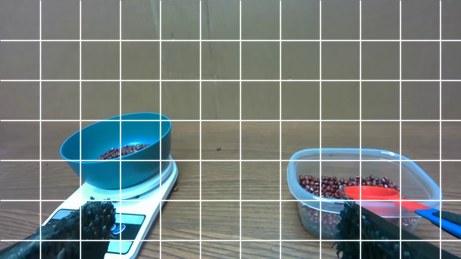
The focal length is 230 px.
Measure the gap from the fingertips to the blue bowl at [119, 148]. 39.7 centimeters
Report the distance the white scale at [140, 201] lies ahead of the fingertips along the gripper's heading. 19.2 centimeters
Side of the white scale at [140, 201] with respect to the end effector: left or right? left
